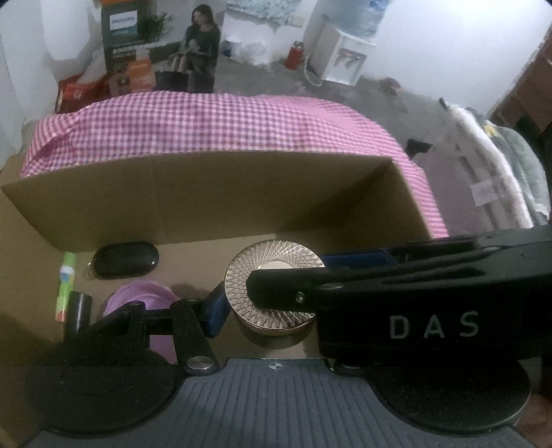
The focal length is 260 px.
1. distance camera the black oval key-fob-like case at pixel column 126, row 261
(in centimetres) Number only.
19.0
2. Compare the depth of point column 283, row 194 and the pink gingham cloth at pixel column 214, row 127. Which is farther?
pink gingham cloth at pixel column 214, row 127
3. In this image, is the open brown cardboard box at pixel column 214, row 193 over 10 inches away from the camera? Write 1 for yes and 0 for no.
0
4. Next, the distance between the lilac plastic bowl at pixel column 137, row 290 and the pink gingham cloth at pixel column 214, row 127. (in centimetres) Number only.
20.4
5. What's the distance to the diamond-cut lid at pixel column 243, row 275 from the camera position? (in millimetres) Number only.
133
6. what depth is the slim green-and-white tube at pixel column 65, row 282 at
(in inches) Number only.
6.4
